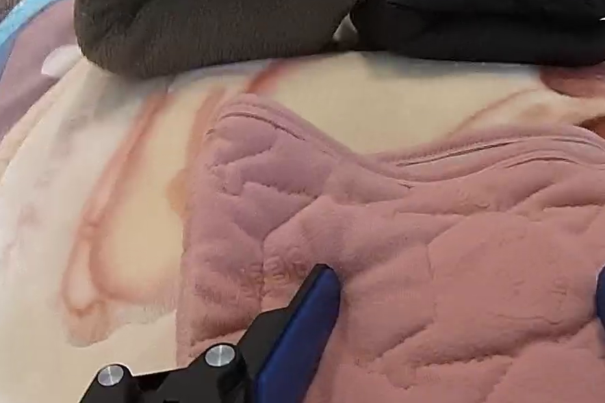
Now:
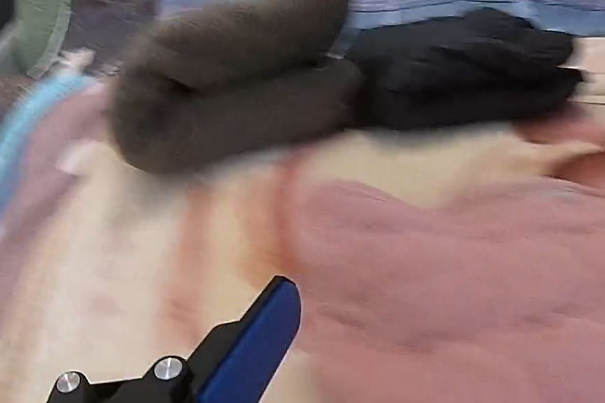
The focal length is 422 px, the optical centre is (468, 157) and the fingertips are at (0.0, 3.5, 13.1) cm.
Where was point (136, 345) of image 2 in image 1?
[45, 263]
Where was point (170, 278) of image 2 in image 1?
[91, 191]
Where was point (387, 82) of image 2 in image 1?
out of view
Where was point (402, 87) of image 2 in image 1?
[410, 0]
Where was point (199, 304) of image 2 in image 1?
[110, 221]
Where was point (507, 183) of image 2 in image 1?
[524, 127]
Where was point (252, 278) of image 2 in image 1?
[176, 197]
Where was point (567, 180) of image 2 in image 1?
[597, 139]
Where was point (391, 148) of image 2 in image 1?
[390, 74]
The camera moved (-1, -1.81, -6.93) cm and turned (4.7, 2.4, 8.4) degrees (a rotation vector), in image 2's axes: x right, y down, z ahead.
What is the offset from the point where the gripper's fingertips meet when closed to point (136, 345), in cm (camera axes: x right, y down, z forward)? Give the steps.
In image 1: (45, 263)
Lens distortion: too large to triangulate
Depth by eye ≈ 18.0 cm
Right of the camera ≈ -20.6 cm
Down from the camera ≈ 11.7 cm
From the fingertips = (right, down, depth) − fingertips = (-20.6, 11.7, 18.0) − (0.0, 3.5, 13.1) = (-20.6, 8.2, 4.9) cm
Would closing now pinch that exact spot? no
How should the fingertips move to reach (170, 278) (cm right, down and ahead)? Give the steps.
In image 1: (91, 191)
Lens distortion: too large to triangulate
Depth by eye ≈ 22.6 cm
Right of the camera ≈ -20.4 cm
Down from the camera ≈ 8.3 cm
From the fingertips = (right, down, depth) − fingertips = (-20.4, 8.3, 22.6) − (0.0, 3.5, 13.1) = (-20.4, 4.8, 9.5) cm
Would closing now pinch that exact spot? no
